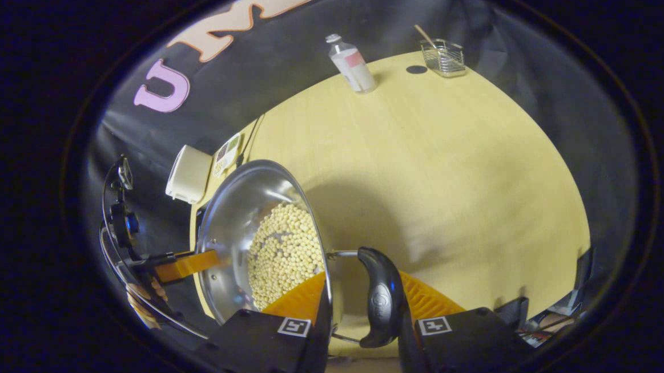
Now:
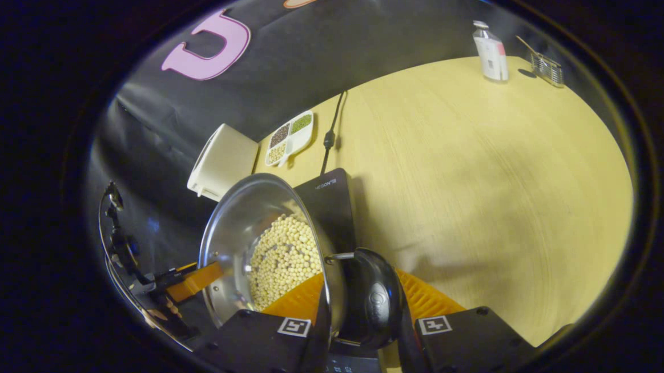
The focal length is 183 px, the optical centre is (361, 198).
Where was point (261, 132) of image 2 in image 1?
[211, 150]
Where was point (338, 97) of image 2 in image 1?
[257, 120]
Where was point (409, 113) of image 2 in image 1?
[282, 137]
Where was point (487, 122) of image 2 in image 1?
[322, 139]
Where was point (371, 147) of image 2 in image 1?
hidden
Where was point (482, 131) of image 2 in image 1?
[313, 148]
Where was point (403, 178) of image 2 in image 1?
hidden
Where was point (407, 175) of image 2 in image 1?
hidden
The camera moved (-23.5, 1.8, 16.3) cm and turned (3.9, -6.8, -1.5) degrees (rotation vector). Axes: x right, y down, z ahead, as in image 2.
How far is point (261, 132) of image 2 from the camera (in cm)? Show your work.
Match in image 1: (211, 150)
Lens distortion: too large to triangulate
Estimated depth ≈ 48.8 cm
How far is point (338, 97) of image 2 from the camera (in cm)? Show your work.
Match in image 1: (257, 120)
Lens distortion: too large to triangulate
Estimated depth ≈ 42.2 cm
